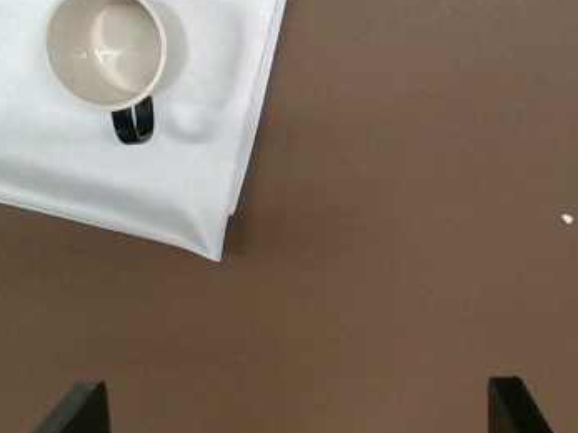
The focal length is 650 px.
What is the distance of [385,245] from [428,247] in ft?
0.13

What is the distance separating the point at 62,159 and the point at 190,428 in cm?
28.3

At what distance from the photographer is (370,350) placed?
61.3 cm

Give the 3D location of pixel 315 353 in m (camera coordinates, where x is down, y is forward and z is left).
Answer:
(0.128, 0.619, -0.026)

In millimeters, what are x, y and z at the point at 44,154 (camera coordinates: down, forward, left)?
(-57, 589, 217)

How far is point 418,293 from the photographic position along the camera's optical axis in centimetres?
59.5

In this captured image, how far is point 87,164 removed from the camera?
58.8 centimetres

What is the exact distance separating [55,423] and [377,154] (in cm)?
45.7

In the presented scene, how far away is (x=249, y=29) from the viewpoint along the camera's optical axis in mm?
546

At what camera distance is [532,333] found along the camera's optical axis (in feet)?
1.95

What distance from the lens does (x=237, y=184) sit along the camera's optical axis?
1.896 ft

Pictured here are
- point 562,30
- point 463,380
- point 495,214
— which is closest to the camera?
point 562,30

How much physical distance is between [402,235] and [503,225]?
9.2 cm

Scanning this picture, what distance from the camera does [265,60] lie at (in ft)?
1.81

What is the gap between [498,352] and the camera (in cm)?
60.2

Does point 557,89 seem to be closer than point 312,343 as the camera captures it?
Yes

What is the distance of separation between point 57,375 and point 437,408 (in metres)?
0.36

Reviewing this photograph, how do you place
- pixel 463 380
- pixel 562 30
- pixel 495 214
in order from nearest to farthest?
1. pixel 562 30
2. pixel 495 214
3. pixel 463 380

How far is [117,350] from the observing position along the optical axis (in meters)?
0.64

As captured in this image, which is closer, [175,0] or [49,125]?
[175,0]

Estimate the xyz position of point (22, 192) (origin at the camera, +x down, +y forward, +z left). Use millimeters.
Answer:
(-23, 597, 237)

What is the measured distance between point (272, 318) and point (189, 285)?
0.08 metres
